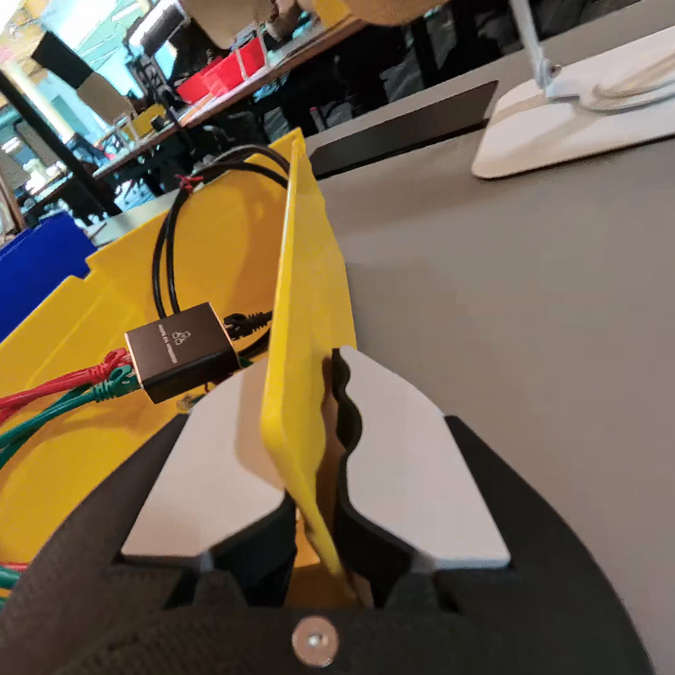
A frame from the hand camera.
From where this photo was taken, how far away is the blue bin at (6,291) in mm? 635 millimeters
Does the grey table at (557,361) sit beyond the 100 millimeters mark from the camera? Yes
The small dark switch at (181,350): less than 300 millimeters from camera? Yes
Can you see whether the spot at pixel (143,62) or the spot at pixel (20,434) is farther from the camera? The spot at pixel (143,62)
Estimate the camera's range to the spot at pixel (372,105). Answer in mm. 1946 millimeters
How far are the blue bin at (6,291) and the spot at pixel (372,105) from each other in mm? 1795 millimeters
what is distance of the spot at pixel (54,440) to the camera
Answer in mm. 201 millimeters
